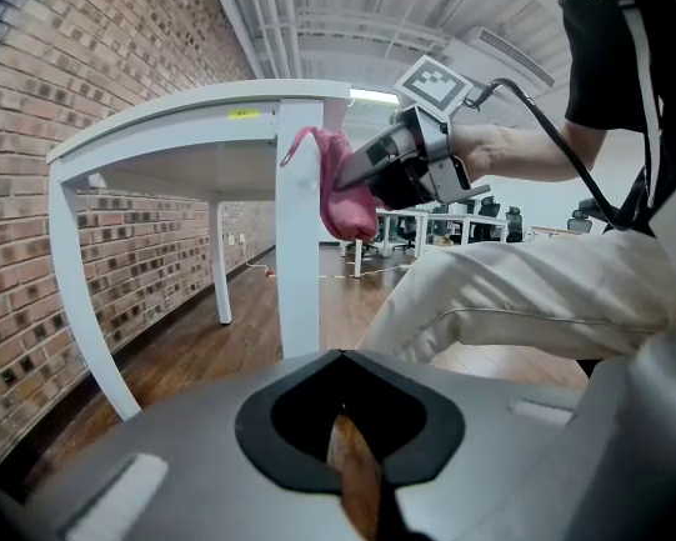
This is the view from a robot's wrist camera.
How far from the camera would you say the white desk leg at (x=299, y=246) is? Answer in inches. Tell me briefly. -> The white desk leg at (x=299, y=246) is at a depth of 8.1 in.
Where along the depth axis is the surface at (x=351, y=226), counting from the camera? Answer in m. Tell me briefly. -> The depth of the surface at (x=351, y=226) is 0.216 m.
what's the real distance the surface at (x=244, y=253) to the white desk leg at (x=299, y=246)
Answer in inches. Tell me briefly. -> Between the surface at (x=244, y=253) and the white desk leg at (x=299, y=246), the distance is 81.4 in.
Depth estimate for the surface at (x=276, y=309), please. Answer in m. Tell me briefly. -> The distance from the camera to the surface at (x=276, y=309) is 1.220 m.
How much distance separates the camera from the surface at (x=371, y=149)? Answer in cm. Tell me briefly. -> The depth of the surface at (x=371, y=149) is 17.7 cm.
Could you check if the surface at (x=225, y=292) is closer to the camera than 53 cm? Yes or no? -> No.
